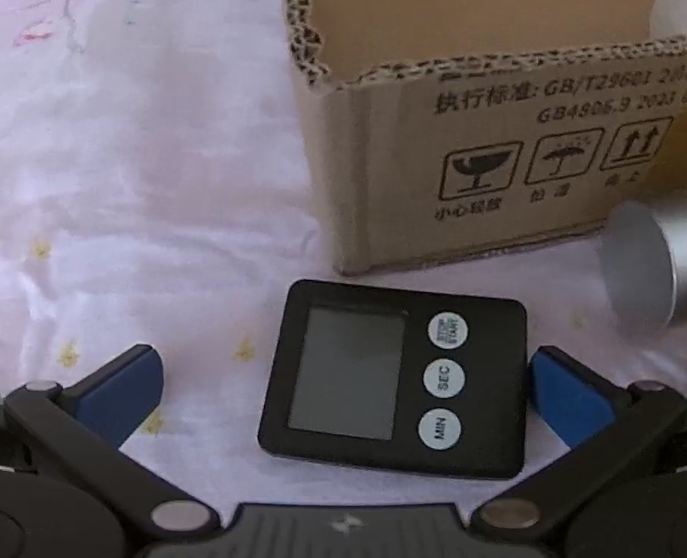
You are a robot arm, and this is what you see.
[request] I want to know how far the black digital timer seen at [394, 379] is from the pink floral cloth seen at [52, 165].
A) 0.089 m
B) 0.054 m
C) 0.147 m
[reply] C) 0.147 m
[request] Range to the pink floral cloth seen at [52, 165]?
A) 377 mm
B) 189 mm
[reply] B) 189 mm
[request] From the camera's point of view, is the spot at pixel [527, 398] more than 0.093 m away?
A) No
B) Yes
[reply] B) Yes
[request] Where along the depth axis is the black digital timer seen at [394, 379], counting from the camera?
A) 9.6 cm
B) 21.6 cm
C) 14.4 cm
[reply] C) 14.4 cm
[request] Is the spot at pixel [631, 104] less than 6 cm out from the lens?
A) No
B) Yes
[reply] A) No
